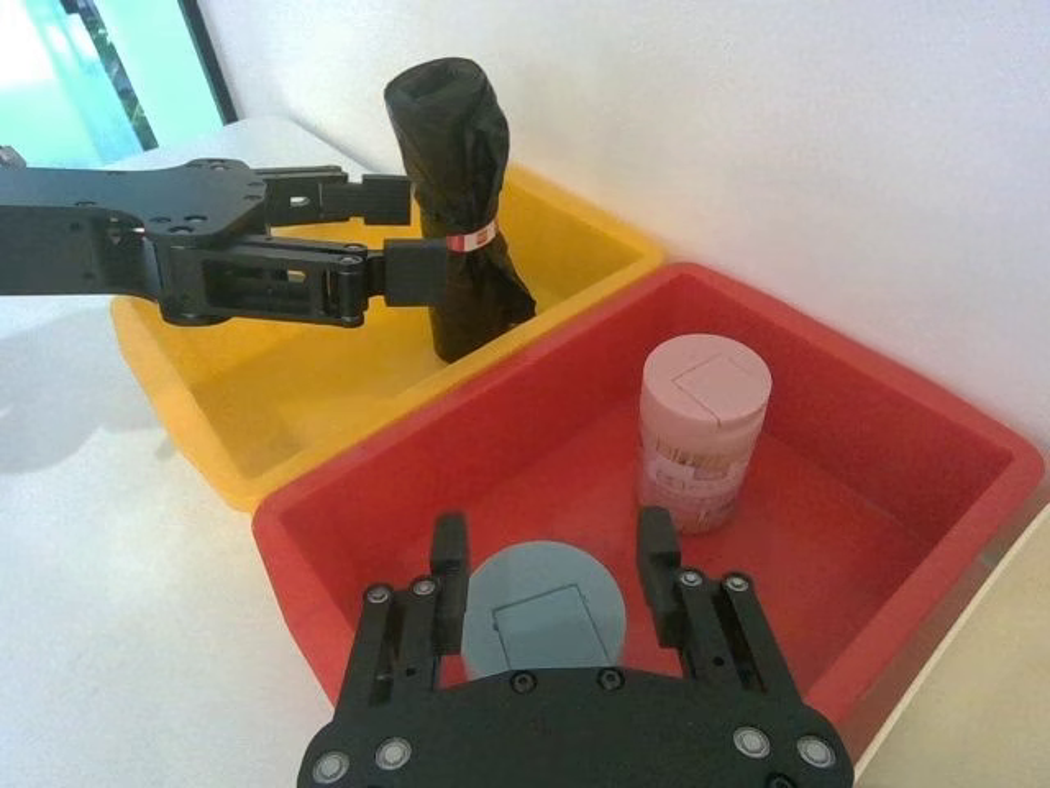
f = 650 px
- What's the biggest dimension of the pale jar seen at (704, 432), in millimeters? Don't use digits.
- Eighty-six millimetres
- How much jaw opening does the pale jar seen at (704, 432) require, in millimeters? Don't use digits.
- Forty-six millimetres
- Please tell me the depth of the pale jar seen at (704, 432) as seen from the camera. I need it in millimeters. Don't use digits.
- Two hundred forty millimetres
